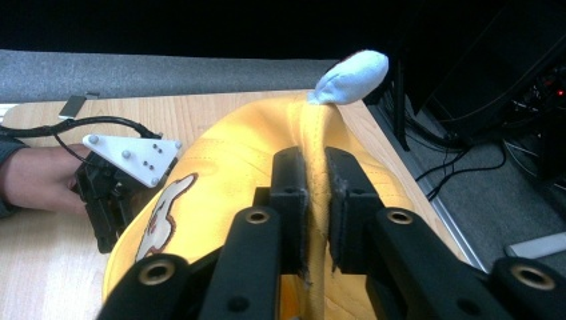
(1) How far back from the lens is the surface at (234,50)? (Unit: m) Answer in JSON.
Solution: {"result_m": 1.503}
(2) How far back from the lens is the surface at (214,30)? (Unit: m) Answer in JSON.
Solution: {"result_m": 1.391}
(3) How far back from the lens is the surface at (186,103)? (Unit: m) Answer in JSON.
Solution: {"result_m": 0.506}
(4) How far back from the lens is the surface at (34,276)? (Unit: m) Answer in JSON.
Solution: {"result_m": 0.305}
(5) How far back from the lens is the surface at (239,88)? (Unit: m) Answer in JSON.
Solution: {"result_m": 1.466}
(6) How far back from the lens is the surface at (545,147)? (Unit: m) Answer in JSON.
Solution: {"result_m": 1.507}
